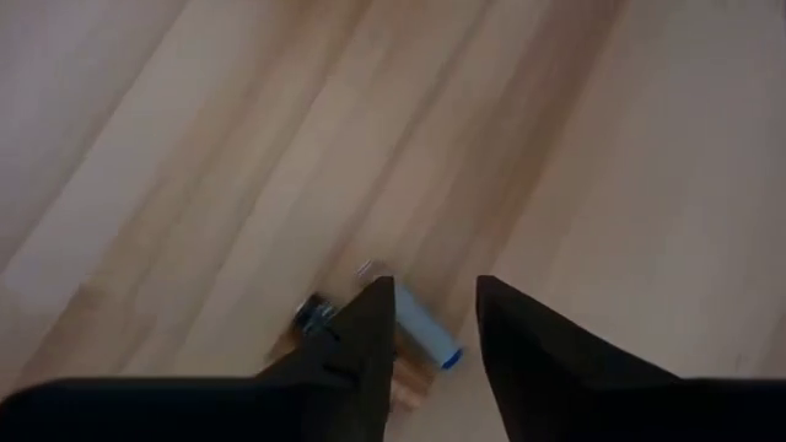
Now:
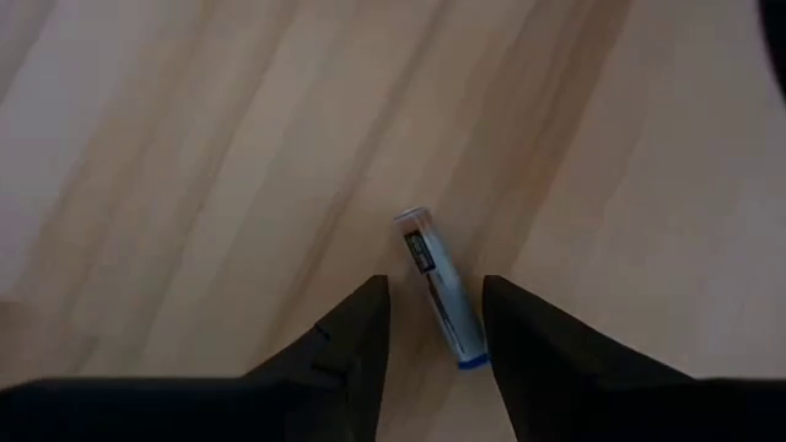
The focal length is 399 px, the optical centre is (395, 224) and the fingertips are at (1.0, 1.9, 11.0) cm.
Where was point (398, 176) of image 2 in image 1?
[392, 219]
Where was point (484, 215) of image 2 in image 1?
[458, 253]
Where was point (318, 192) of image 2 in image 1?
[332, 227]
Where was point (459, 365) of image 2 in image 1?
[441, 366]
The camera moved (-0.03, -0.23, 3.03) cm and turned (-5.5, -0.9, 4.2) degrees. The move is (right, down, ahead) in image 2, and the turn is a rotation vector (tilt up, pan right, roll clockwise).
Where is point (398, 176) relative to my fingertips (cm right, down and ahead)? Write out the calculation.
In image 1: (392, 219)
Lens distortion: small
Corrected for the turn = (392, 219) rotated by (5.5, 0.9, -4.2) degrees = (396, 181)
Disparity in y = 181 - 176 = 5 px, too small to triangulate
Depth ≈ 10.3 cm
Right of the camera = (x - centre x) × depth / focal length = (398 - 395) × 10.3 / 399 = 0.1 cm
Down from the camera = (y - centre y) × depth / focal length = (176 - 224) × 10.3 / 399 = -1.2 cm
From the fingertips = (right, down, depth) - fingertips = (0.1, -1.2, 10.3) - (1.0, 1.9, 11.0) = (-0.9, -3.1, -0.7) cm
Is that point where the fingertips would close? no
